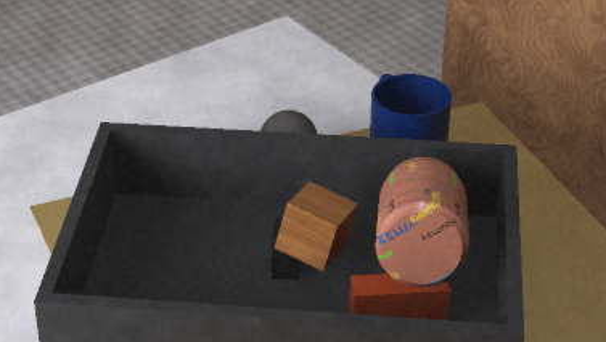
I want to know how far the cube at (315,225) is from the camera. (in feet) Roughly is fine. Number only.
4

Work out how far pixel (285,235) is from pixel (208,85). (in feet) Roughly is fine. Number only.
1

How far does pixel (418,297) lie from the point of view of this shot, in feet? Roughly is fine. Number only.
4

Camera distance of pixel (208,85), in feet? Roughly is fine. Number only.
5

